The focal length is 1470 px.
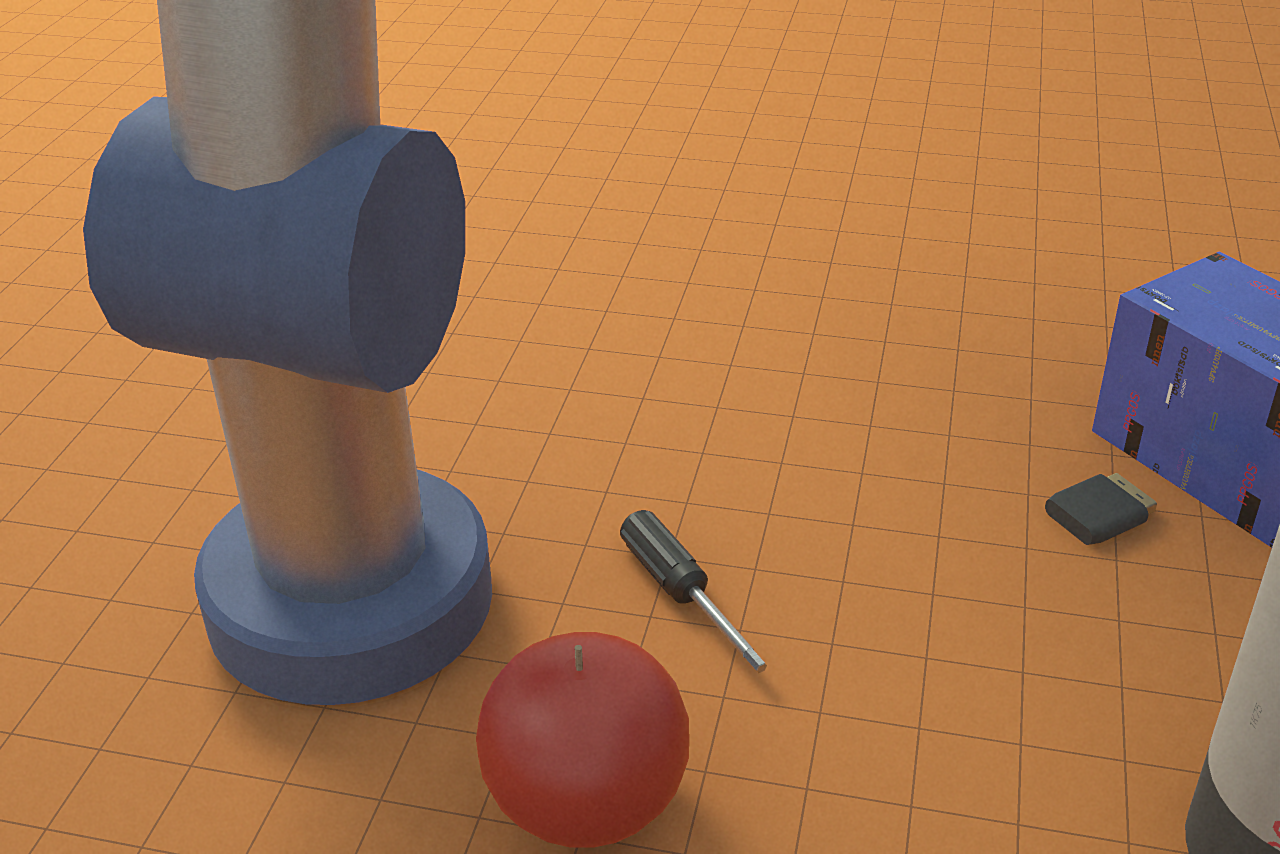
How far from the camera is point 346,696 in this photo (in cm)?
58.2

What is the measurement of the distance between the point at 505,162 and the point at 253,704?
1.583ft

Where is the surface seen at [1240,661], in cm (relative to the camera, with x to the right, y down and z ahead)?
(19.6, 7.7, 47.9)

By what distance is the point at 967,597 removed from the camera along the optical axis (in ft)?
2.08

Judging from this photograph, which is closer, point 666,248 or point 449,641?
point 449,641

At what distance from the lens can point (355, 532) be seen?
0.57 m

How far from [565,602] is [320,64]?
0.859 ft

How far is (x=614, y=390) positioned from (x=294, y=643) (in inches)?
9.80

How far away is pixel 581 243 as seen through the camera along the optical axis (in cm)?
88.4

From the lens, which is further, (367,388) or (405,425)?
(405,425)

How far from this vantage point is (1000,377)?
0.76m

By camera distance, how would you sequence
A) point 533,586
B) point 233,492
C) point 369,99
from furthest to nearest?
point 233,492 → point 533,586 → point 369,99

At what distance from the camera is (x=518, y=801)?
50.0 cm

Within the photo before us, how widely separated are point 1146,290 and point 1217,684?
189mm

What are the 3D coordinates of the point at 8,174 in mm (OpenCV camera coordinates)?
(-418, -167, 971)

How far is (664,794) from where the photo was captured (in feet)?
1.67

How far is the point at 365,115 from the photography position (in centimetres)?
49.4

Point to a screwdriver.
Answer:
(678, 573)
